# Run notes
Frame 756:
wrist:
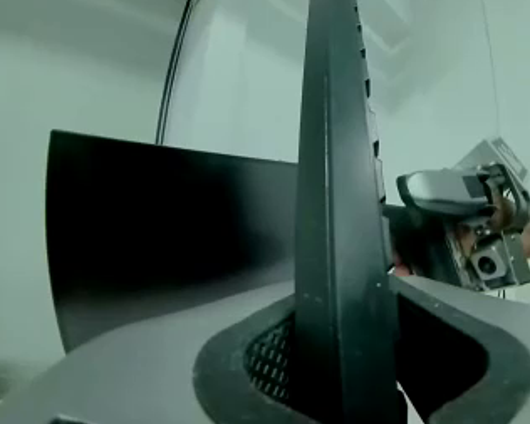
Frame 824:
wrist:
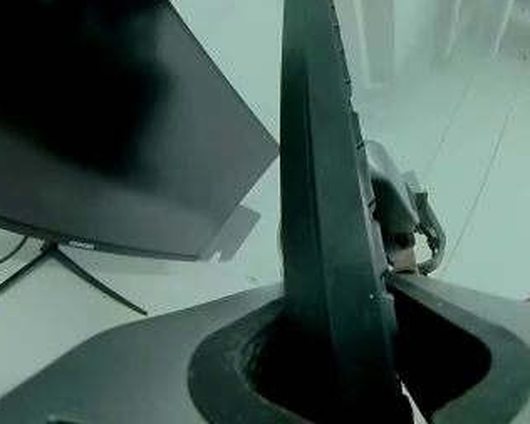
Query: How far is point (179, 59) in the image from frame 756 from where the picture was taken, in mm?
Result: 690 mm
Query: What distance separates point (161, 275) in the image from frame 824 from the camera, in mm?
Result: 696 mm
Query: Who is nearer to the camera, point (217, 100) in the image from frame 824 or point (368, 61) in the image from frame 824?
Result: Point (217, 100) in the image from frame 824
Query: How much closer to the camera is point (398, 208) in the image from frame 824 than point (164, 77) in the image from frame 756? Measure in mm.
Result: 551 mm
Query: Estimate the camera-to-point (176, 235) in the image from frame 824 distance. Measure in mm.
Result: 582 mm
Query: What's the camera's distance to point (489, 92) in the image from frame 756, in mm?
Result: 757 mm
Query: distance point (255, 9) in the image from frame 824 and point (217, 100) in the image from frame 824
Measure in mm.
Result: 383 mm
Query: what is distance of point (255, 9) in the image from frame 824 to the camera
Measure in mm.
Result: 575 mm
